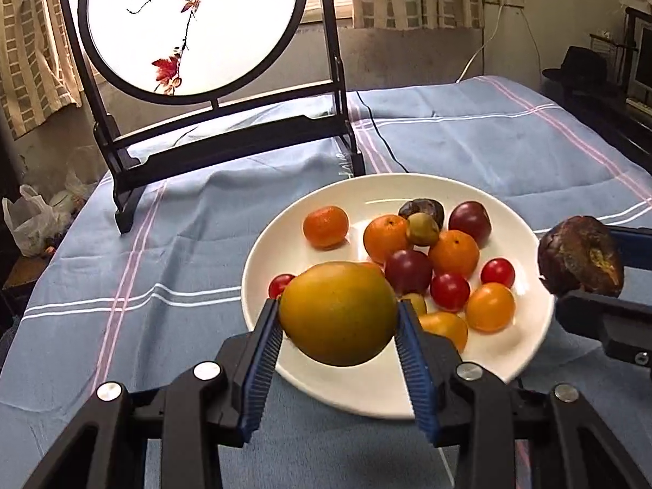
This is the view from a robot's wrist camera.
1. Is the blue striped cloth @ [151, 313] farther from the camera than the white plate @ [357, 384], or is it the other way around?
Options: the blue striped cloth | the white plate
the blue striped cloth
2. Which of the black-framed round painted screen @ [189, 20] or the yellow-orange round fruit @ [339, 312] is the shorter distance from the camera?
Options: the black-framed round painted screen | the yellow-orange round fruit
the yellow-orange round fruit
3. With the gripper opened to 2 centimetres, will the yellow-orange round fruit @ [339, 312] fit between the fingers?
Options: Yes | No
No
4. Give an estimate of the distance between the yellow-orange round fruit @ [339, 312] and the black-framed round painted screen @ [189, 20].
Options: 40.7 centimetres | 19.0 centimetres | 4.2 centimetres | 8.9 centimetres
40.7 centimetres
